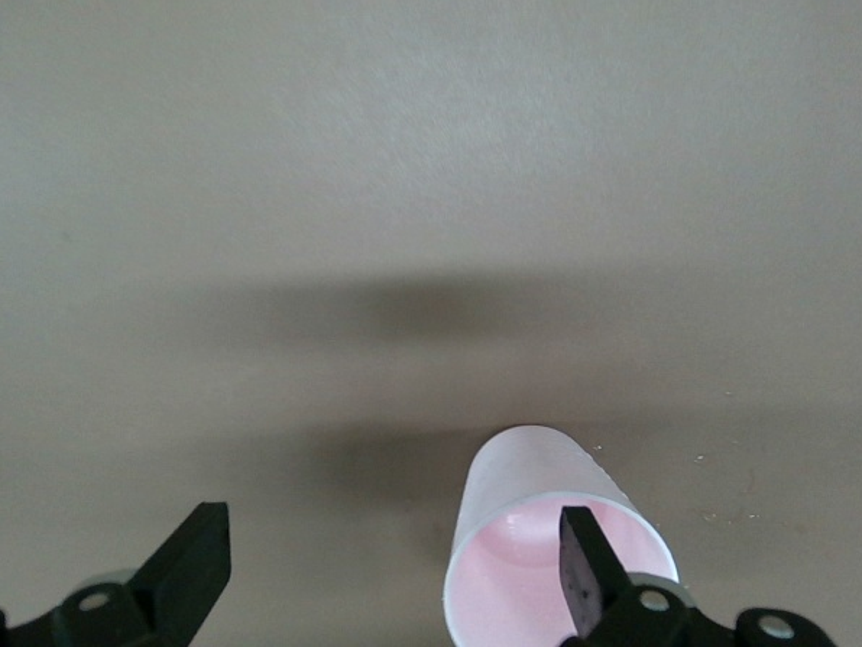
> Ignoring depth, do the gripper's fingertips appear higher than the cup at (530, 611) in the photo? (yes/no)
Yes
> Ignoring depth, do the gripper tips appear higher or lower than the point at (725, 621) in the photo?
Higher
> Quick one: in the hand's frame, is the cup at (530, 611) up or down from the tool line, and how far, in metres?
Down 0.064 m
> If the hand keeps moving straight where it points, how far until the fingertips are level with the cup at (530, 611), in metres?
0.051 m
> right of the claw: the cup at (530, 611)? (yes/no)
Yes
